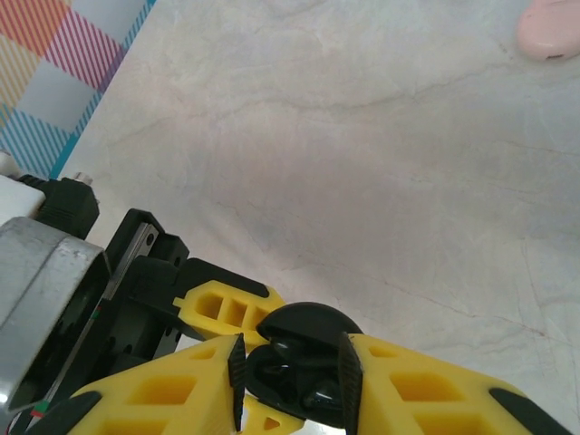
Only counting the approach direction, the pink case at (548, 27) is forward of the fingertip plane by 19.7 centimetres.
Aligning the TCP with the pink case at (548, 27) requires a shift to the right.
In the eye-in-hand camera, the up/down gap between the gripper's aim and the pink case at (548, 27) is 8.3 centimetres up.
